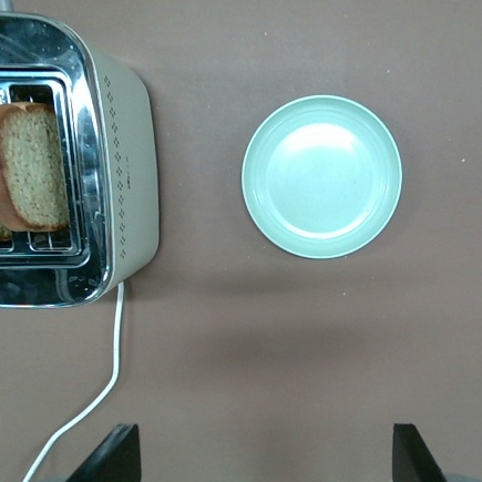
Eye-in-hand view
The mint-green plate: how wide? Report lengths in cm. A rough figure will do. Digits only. 20
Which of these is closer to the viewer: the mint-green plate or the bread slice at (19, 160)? bread slice
